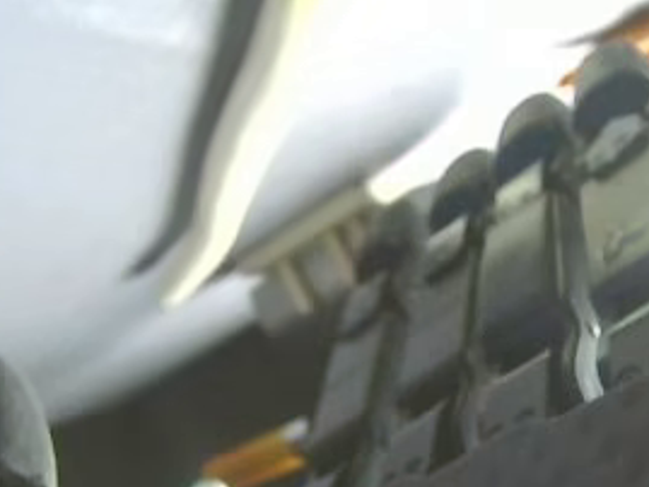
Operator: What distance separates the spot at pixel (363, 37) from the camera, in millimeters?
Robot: About 291 millimeters.
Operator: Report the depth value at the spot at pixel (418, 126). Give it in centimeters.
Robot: About 41.5 centimeters.
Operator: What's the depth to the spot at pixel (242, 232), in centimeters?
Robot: About 45.9 centimeters.
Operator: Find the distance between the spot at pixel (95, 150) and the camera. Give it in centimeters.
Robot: About 29.0 centimeters.
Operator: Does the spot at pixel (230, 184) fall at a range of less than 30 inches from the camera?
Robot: Yes.
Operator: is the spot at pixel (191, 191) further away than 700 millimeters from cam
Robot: No.
